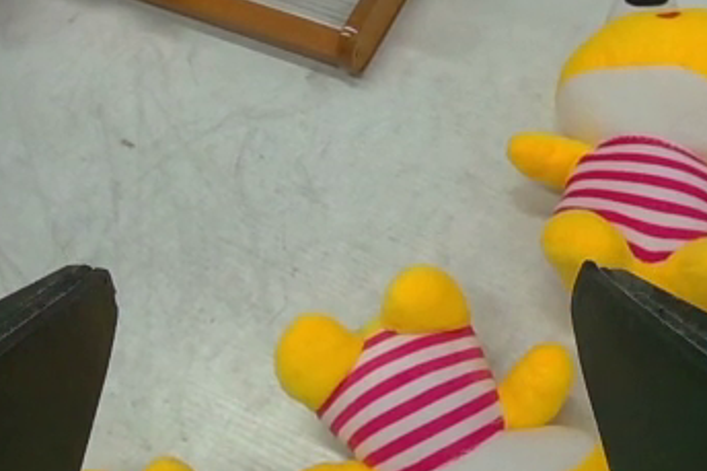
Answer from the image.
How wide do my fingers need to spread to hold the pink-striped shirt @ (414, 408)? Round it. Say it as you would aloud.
Three inches

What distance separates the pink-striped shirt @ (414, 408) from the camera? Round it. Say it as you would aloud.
Fourteen inches

